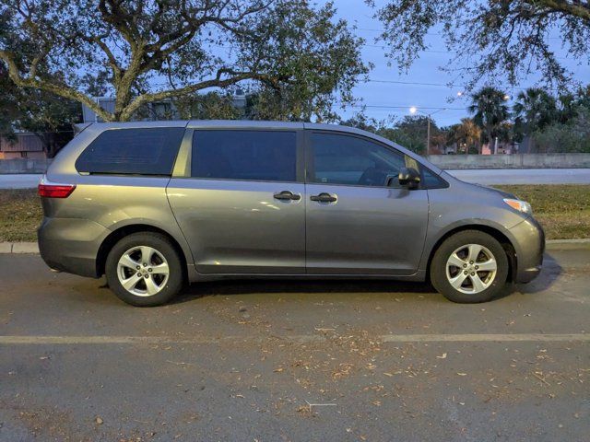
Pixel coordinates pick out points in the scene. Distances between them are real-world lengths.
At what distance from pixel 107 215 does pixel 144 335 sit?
4.30ft

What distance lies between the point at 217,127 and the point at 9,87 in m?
10.5

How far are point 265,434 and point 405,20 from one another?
32.2ft

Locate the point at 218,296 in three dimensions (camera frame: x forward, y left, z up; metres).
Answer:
(5.45, 0.82, -0.81)

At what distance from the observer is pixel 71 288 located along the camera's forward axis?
5.78 metres

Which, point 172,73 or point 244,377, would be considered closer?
point 244,377

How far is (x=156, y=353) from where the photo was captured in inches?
157

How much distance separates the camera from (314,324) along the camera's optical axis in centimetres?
459

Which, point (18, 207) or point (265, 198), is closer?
point (265, 198)

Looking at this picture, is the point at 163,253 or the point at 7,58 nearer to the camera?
the point at 163,253

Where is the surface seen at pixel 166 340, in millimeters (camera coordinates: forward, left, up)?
(4250, 1072, -995)

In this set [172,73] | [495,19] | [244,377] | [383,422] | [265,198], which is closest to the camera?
[383,422]

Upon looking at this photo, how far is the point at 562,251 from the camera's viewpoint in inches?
300

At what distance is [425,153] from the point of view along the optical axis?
5528 cm

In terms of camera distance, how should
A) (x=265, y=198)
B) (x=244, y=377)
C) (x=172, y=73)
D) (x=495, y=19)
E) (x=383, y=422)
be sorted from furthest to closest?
(x=172, y=73), (x=495, y=19), (x=265, y=198), (x=244, y=377), (x=383, y=422)

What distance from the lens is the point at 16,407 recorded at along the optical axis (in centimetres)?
314

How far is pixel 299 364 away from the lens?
3.77m

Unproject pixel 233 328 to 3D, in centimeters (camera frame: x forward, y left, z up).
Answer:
(453, 54, -95)

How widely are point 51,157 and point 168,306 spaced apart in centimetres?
5168

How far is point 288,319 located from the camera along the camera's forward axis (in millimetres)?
4750

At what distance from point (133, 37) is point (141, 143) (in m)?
7.71

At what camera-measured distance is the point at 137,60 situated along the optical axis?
38.5 ft

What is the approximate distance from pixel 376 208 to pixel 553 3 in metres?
7.08
